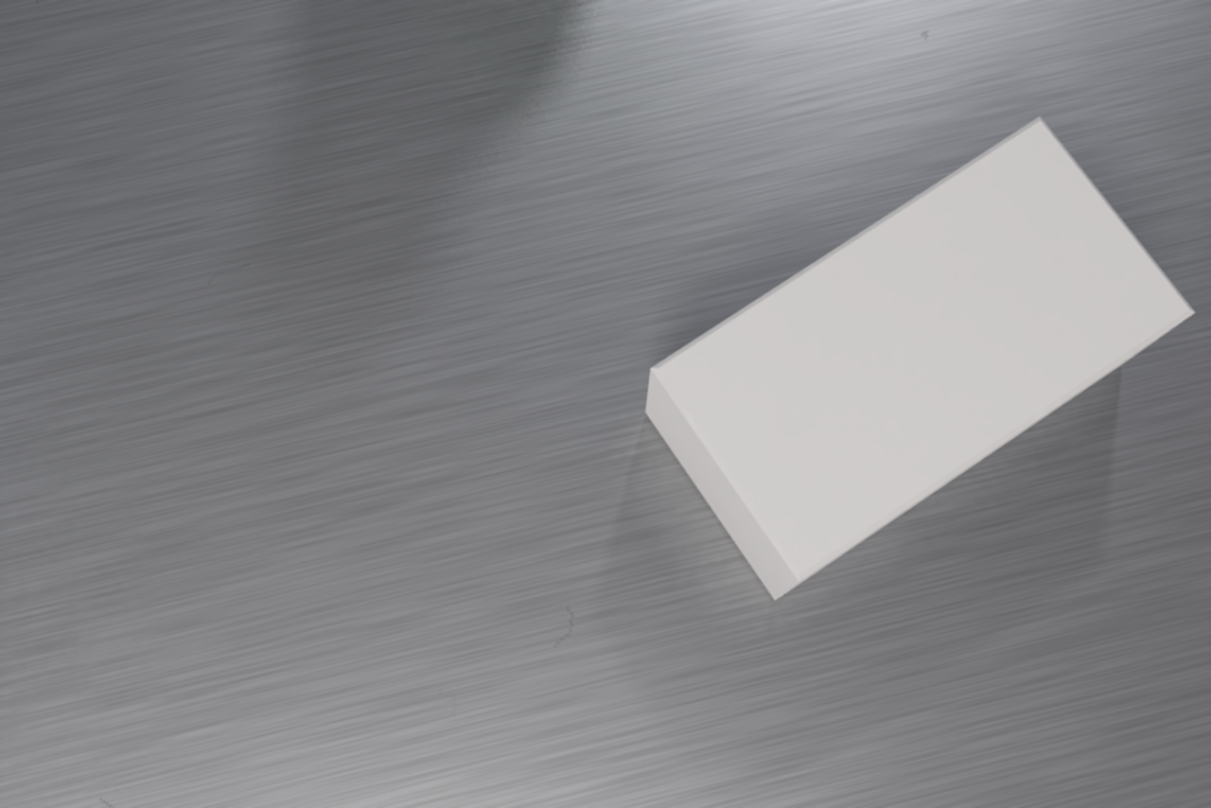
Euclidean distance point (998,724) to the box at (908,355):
6.6 cm
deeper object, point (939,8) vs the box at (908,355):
Point (939,8)
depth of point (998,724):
23.2 cm
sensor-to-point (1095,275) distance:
21.6 cm
